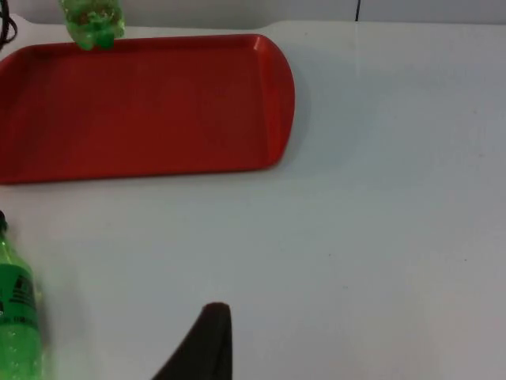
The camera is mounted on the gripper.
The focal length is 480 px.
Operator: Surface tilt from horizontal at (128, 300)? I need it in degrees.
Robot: 0
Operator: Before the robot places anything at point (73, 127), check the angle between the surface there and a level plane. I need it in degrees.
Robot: 0
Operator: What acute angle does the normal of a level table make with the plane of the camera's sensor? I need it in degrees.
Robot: 49
